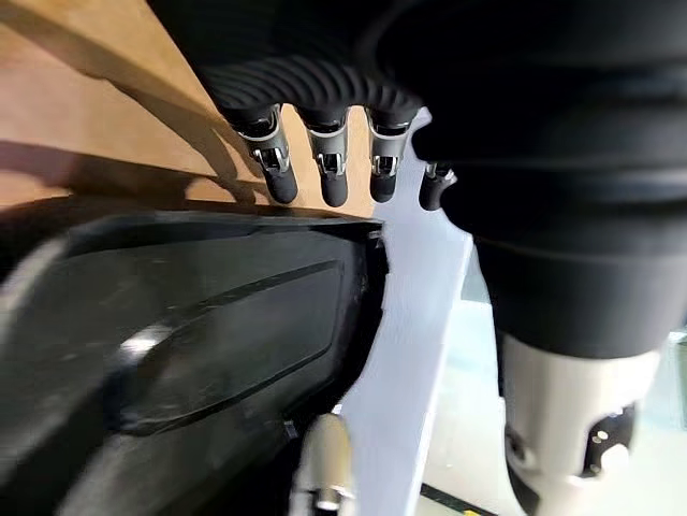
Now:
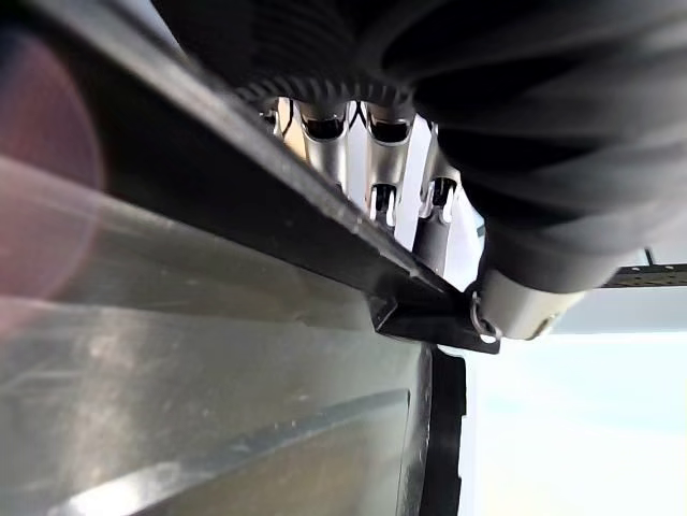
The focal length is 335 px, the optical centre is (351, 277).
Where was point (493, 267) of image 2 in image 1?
on the gripper
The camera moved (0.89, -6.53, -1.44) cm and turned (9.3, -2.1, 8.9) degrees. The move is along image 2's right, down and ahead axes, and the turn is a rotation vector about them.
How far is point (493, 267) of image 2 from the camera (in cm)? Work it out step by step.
Same point in image 1: it moves with the camera, so can't triangulate
Estimated depth ≈ 9.3 cm
